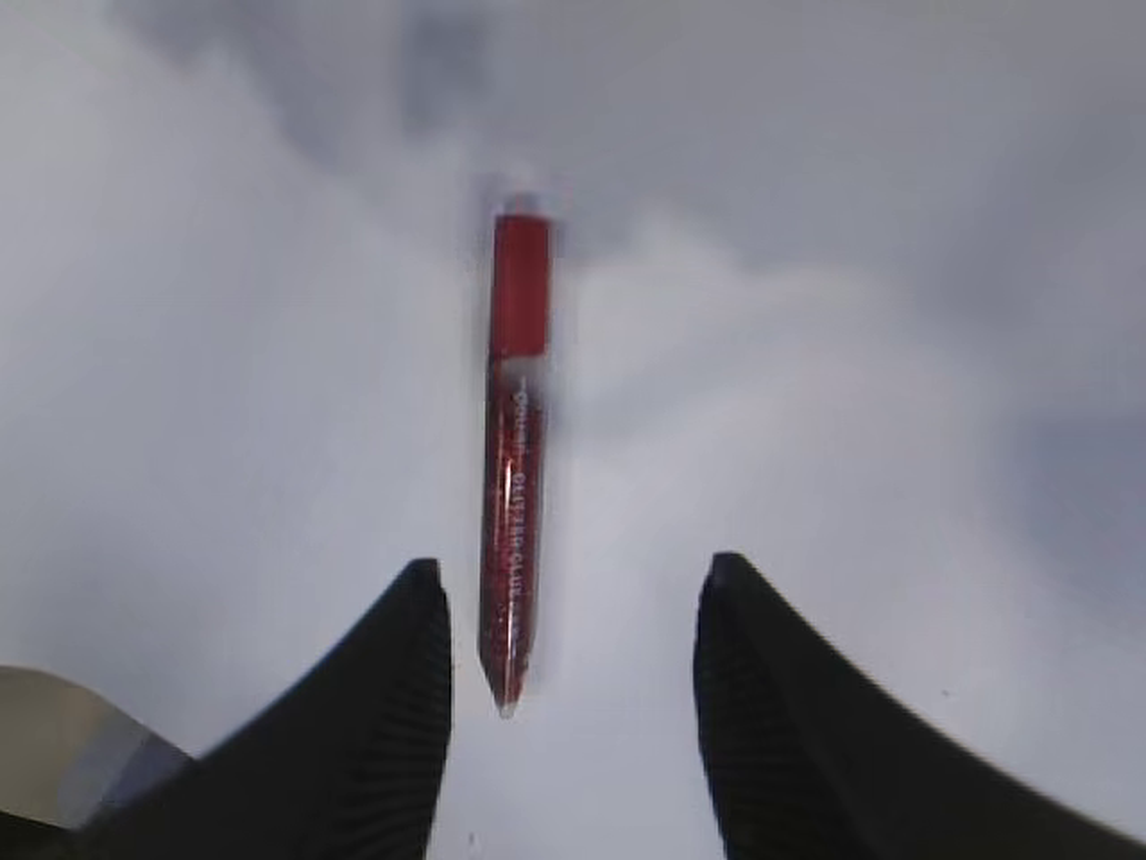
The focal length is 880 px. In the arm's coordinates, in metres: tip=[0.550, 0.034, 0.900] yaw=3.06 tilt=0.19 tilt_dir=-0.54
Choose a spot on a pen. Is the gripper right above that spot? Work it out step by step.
Pen: at (514, 504)
Going straight down, the gripper lands at: (632, 359)
Gap right in the image ~ -0.027 m
Gap up in the image ~ -0.034 m
Image right, in the arm's axes = (cos(yaw), sin(yaw)) = (cos(3.06), sin(3.06)) = (-0.997, 0.082)
Image up, in the arm's axes = (-sin(yaw), cos(yaw)) = (-0.082, -0.997)
Move = gap right * image right + gap up * image up = -0.027 * (-0.997, 0.082) + (-0.034) * (-0.082, -0.997) = (0.030, 0.032) m
New position = tip + move = (0.550, 0.034) + (0.030, 0.032) = (0.580, 0.066) m
Distance to move = sqrt(0.030**2 + 0.032**2) = 0.044 m
Lined up (within 0.02 m)? 0.044 >= 0.02, so no
